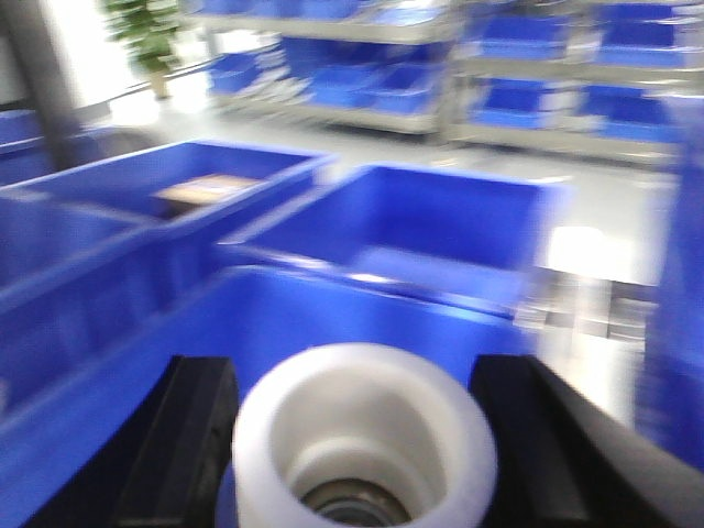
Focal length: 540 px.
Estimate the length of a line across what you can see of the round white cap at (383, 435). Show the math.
True size ≈ 4.6 cm
Opposite edges: (233, 435), (492, 435)
Size in the image = 492 − 233 = 259 px
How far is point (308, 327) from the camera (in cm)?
56.5
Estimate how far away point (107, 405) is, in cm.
41.4
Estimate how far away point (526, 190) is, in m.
0.860
